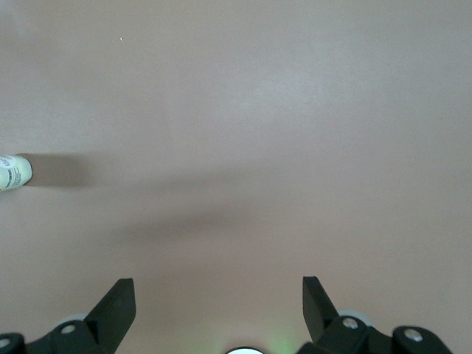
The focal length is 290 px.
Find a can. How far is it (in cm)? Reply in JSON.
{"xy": [13, 172], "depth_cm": 57.6}
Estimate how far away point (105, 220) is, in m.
0.665
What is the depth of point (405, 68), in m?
0.586
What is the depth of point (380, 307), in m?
0.689
